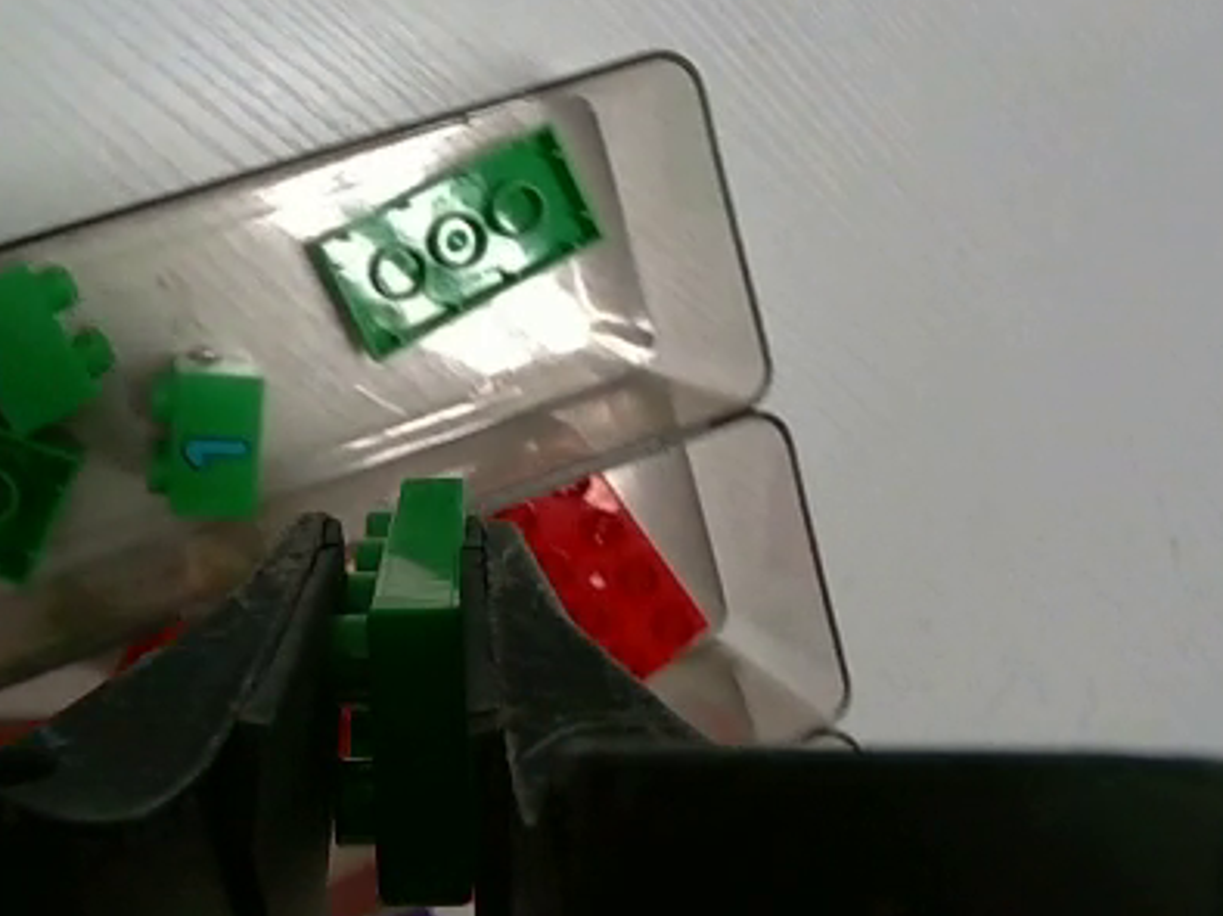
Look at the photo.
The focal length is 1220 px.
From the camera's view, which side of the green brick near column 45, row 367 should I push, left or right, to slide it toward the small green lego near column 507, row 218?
Left
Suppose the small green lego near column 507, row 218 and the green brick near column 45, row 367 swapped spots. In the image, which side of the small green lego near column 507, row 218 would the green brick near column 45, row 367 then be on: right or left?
Right
